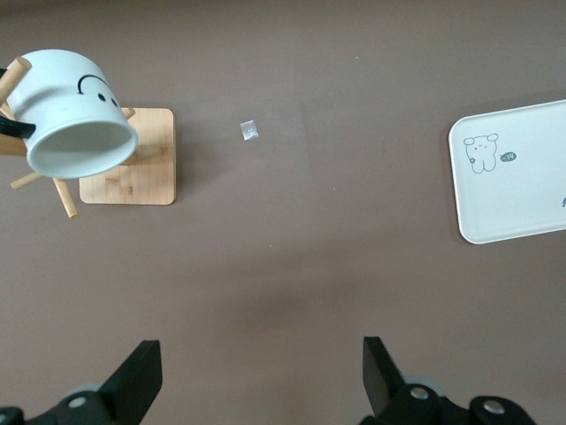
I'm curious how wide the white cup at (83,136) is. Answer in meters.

Looks like 0.081 meters.

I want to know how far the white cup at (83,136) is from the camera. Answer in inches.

It's 12.4 inches away.

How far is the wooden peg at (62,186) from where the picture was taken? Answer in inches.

13.8 inches, roughly.

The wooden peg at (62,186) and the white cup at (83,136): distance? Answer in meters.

Close to 0.071 meters.

